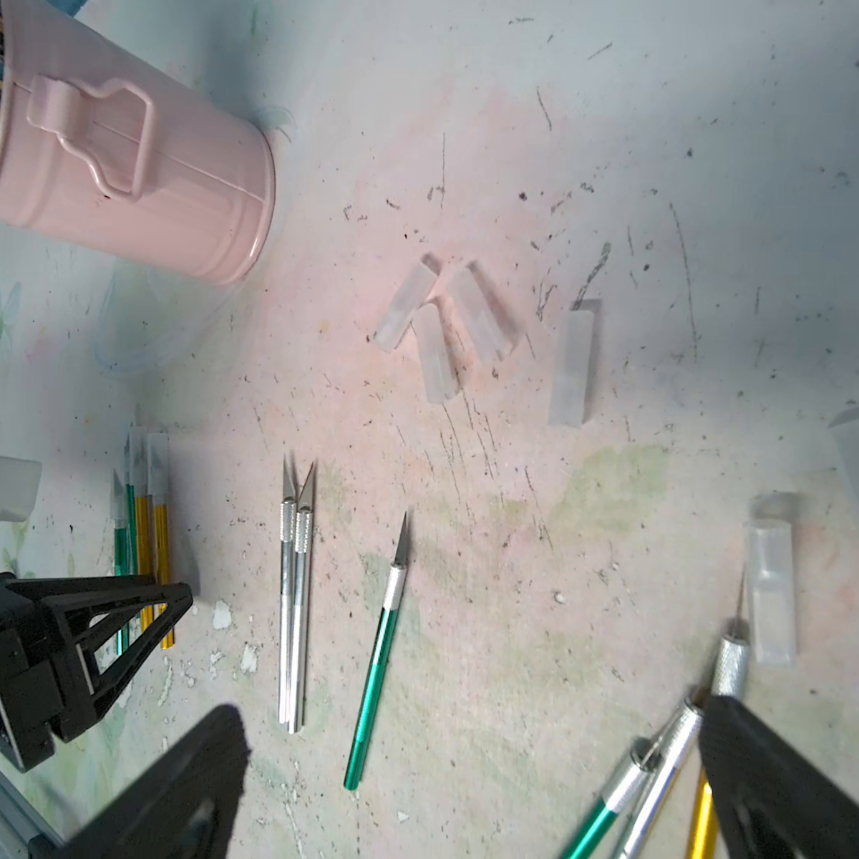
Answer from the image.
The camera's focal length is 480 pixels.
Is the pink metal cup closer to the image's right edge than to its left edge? no
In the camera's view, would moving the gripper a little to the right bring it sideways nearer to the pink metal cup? no
